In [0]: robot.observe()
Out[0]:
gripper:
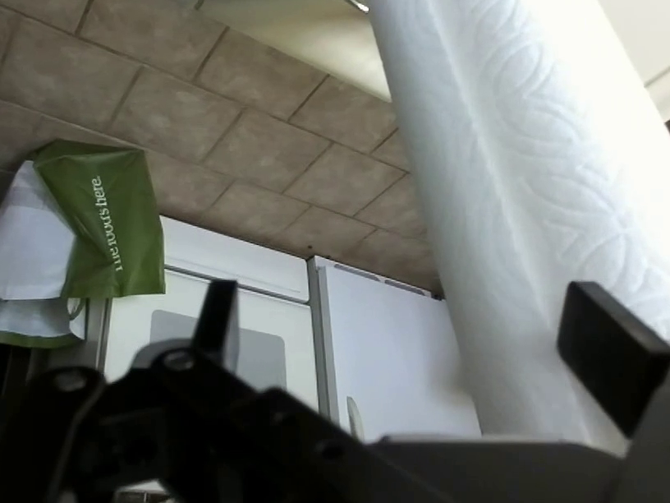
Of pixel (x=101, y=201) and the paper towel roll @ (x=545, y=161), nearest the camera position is the paper towel roll @ (x=545, y=161).
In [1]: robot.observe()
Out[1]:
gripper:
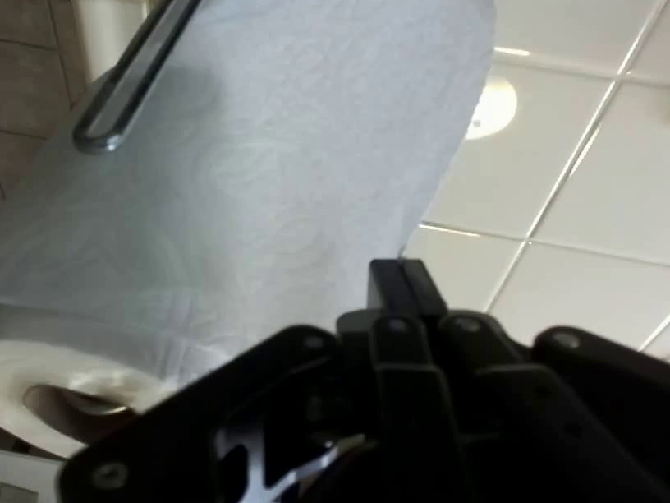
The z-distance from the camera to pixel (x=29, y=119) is 1.67 m.
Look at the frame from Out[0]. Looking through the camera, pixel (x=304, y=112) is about 1.75 m away.
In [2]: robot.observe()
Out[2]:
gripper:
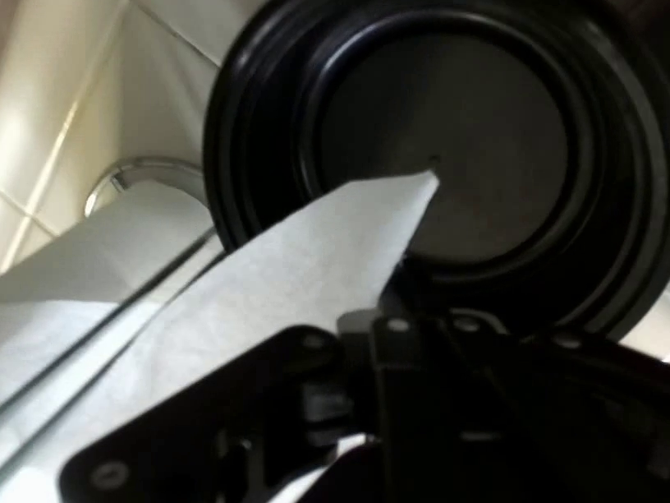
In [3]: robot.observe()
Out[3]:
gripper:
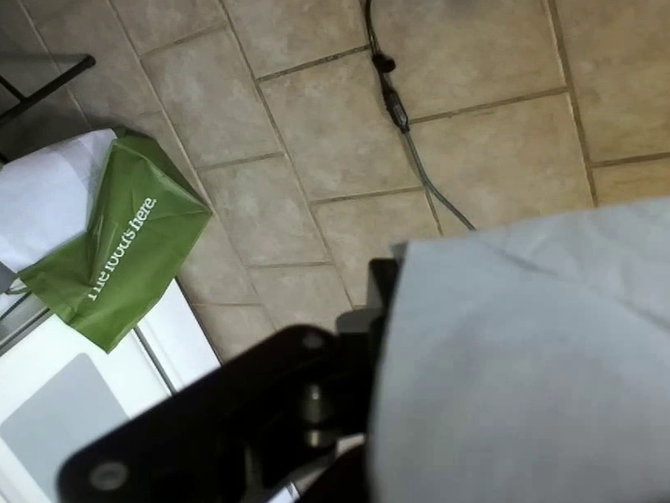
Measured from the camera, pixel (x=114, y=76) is 1.49 m away.
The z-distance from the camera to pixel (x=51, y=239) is 1.33 m.
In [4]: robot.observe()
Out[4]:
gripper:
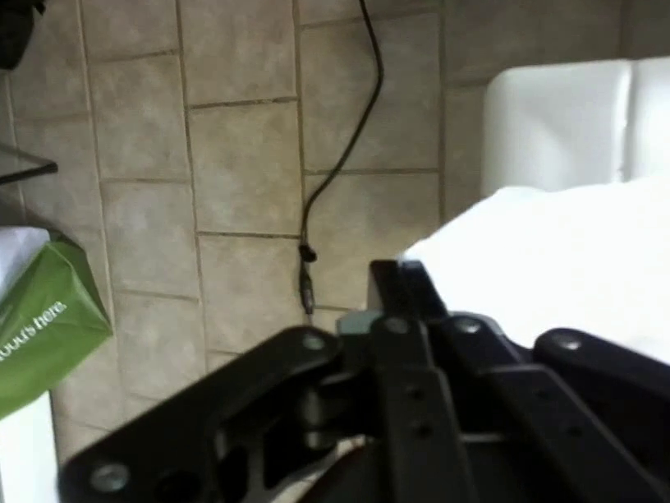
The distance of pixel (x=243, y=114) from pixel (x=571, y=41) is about 0.69 m.
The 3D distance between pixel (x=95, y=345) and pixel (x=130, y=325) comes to 0.11 m.
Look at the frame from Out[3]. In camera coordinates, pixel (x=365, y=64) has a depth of 1.17 m.
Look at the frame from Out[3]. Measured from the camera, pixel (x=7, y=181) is 1.33 m away.
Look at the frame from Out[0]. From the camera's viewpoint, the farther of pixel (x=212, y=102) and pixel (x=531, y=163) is pixel (x=212, y=102).
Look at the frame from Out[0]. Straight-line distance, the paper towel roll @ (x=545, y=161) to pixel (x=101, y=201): 1.64 m.
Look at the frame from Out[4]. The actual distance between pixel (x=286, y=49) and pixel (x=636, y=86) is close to 1.14 m.
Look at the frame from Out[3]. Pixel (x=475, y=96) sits 1.11 m from the camera.
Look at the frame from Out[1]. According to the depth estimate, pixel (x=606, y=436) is 0.09 m from the camera.
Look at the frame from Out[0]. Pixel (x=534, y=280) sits 0.18 m from the camera.
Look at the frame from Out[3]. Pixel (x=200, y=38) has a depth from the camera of 1.31 m.
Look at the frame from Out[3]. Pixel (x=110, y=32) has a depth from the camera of 1.42 m.
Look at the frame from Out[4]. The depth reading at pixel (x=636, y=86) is 0.23 m.
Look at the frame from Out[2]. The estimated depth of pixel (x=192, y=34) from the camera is 0.29 m.
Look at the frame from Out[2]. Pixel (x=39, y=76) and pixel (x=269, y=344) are 0.27 m apart.
